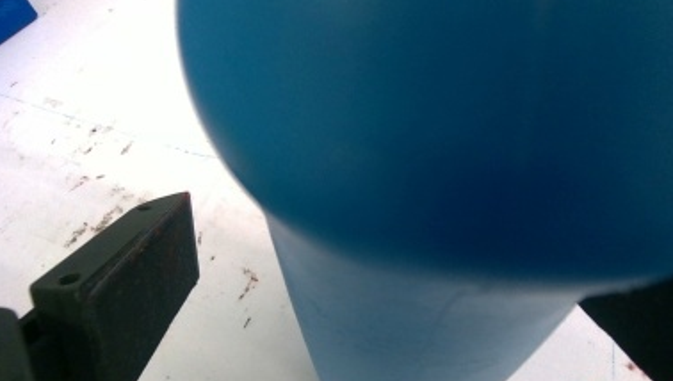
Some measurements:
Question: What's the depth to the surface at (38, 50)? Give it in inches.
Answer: 12.0 in

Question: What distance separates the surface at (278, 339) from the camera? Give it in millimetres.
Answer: 169 mm

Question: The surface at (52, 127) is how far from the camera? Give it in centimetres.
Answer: 25.3 cm

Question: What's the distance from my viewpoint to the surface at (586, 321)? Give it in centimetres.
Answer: 16.6 cm

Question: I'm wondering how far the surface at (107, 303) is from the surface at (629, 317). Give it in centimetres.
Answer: 9.5 cm

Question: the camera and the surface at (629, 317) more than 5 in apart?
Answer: no

